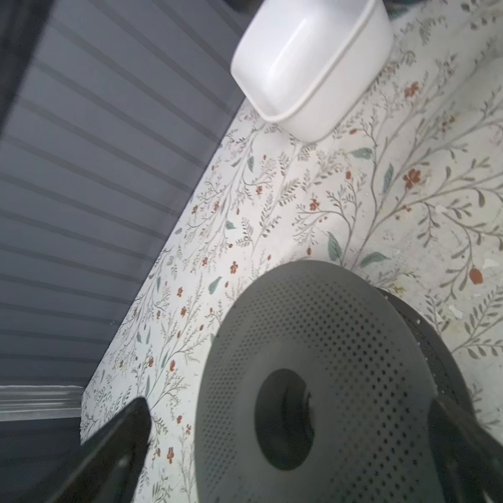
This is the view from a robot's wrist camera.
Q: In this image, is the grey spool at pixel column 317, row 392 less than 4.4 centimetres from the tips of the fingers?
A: no
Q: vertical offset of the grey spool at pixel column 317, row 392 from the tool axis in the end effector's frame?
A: 6.2 centimetres down
